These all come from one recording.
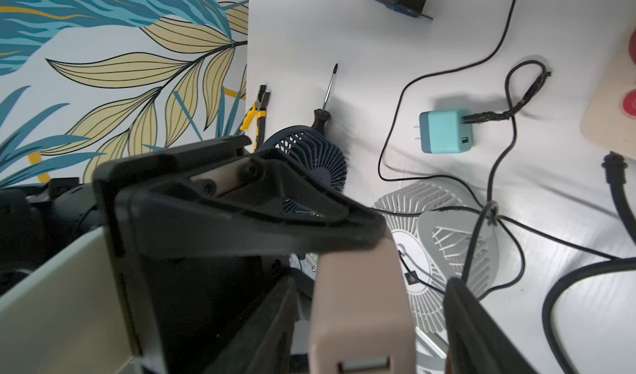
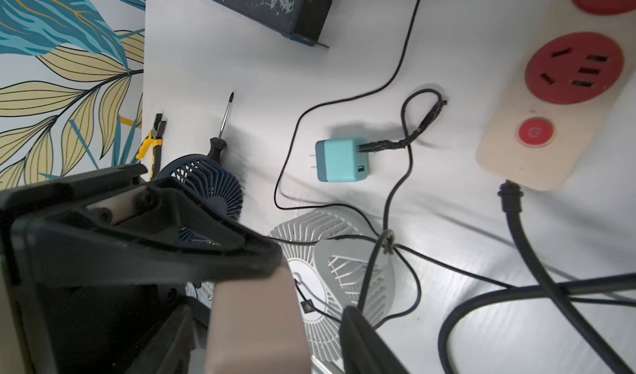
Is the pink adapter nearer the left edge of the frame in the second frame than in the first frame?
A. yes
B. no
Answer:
A. yes
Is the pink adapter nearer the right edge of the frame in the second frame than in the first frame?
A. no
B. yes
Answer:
A. no
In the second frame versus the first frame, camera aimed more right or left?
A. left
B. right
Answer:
B. right
